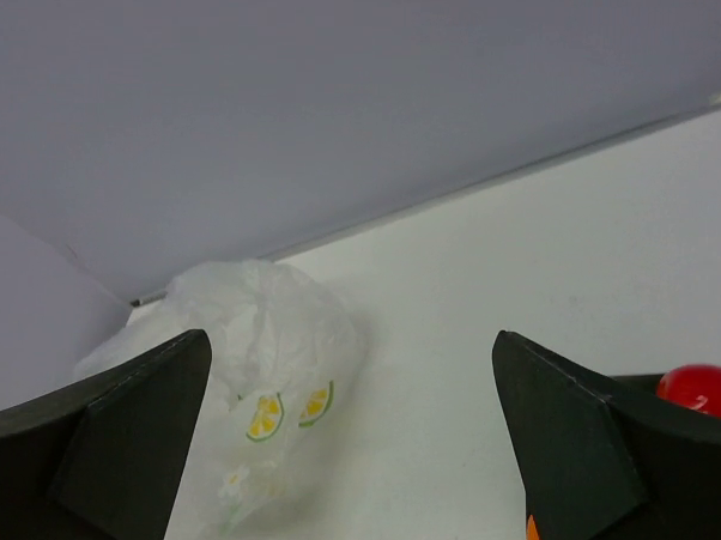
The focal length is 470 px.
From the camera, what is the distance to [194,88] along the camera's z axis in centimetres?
65.8

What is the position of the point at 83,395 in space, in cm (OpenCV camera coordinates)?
(-5.4, 2.4, 8.9)

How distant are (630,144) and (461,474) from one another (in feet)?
1.57

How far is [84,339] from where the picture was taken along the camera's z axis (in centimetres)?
94.3

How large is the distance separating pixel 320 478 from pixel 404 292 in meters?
0.26

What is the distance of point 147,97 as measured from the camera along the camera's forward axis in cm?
67.2

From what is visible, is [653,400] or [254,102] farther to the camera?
[254,102]

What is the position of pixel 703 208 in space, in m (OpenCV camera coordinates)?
(0.377, -0.067, 0.523)

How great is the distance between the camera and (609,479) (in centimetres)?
8.2

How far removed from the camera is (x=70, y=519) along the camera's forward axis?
7.6cm

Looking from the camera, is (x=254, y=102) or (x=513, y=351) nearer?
(x=513, y=351)

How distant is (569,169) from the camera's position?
653 mm

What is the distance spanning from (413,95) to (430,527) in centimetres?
53.4

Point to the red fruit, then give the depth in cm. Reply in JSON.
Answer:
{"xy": [695, 389], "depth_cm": 29.8}

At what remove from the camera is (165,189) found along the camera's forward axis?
817 mm

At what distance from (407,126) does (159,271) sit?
63.2 cm

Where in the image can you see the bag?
(258, 347)

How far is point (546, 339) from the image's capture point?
0.51 m

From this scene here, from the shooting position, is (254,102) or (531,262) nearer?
(531,262)
